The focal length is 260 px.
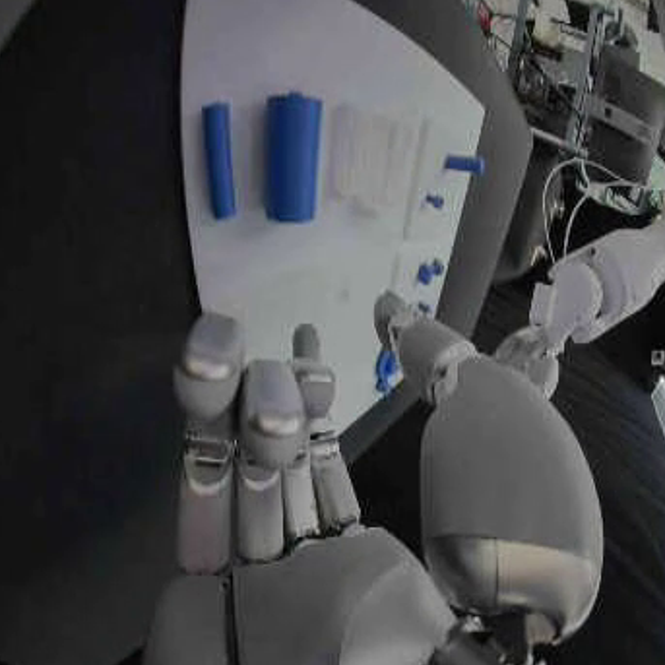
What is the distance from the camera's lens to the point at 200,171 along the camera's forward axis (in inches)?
5.18

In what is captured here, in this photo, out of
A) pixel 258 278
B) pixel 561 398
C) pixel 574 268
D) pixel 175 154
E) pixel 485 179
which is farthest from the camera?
pixel 561 398

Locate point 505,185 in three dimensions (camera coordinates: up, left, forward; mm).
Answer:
(284, -378, 484)

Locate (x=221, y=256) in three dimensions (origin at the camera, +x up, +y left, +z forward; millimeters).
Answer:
(40, 72, 162)

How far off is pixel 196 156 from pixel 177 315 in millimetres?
80

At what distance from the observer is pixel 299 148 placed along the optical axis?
13.2 centimetres

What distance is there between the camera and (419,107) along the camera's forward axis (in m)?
0.221

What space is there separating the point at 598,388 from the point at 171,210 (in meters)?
2.645

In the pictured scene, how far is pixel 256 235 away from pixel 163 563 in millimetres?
290

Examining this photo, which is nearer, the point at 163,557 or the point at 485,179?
the point at 163,557

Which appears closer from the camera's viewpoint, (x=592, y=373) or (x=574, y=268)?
(x=574, y=268)

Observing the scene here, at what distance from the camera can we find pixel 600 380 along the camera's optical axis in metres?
1.495

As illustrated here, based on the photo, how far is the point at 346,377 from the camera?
0.323 meters

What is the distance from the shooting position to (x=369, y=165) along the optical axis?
0.699 feet

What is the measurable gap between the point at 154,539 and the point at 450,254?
519 millimetres

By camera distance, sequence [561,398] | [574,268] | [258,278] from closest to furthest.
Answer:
[258,278] < [574,268] < [561,398]

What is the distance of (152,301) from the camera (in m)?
0.143

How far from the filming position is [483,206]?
44.0 centimetres

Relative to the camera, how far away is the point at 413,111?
217 millimetres

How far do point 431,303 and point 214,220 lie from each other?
1.218 ft

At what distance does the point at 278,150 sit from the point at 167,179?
0.063 meters

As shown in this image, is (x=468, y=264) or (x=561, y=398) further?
(x=561, y=398)

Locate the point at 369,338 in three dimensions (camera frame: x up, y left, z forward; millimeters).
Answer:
(-6, -46, 326)
